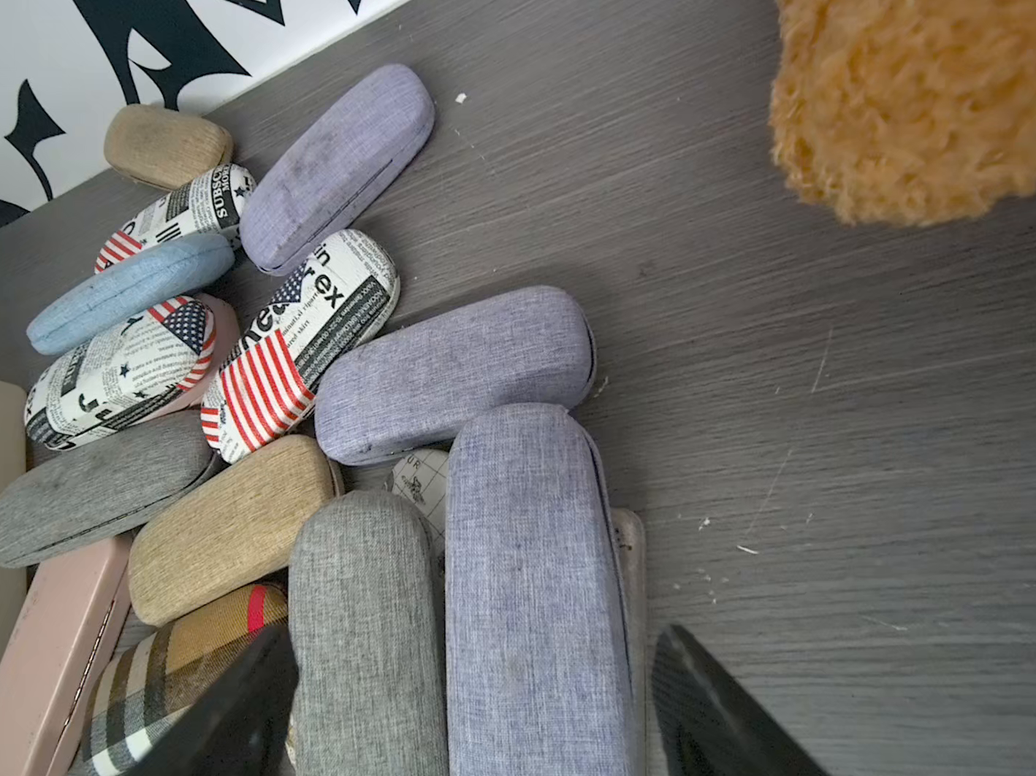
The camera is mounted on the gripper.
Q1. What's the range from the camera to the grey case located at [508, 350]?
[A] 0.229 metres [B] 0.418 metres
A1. A

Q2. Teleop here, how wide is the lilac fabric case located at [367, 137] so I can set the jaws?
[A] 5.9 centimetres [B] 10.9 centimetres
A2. A

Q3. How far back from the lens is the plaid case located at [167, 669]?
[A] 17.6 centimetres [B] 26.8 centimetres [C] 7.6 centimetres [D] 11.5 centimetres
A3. B

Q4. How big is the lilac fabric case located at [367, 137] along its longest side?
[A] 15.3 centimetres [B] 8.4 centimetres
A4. A

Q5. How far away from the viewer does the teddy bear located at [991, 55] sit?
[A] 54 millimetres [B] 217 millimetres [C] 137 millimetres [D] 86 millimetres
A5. D

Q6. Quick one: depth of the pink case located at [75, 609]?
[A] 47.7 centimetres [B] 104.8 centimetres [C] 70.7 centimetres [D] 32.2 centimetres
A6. D

